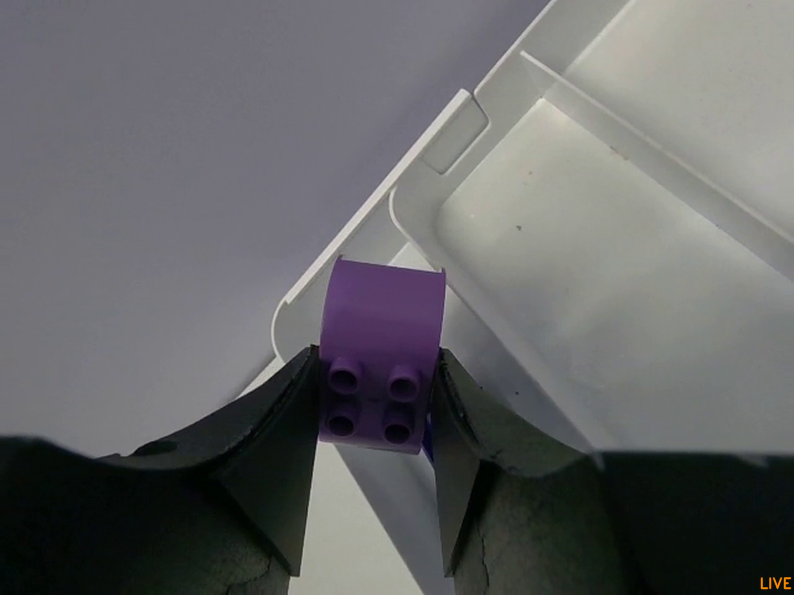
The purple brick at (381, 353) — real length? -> 5.2cm.
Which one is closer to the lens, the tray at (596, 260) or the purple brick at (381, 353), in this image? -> The purple brick.
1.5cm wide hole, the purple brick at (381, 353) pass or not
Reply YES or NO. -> NO.
